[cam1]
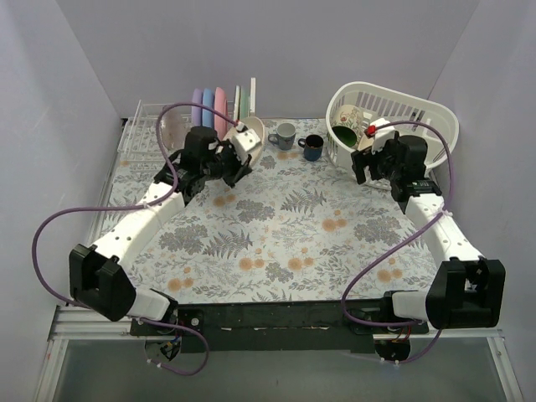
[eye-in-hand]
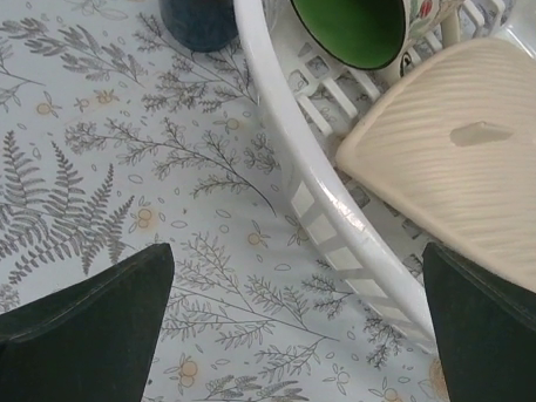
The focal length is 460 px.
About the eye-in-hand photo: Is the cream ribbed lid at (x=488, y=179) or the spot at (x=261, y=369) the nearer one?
the cream ribbed lid at (x=488, y=179)

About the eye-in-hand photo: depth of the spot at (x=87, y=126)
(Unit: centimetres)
about 34.0cm

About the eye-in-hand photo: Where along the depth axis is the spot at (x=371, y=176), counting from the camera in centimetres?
about 28.4cm

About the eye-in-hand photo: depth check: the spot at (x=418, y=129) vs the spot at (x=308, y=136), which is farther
the spot at (x=418, y=129)

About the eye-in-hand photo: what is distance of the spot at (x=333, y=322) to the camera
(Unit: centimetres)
about 32.9cm

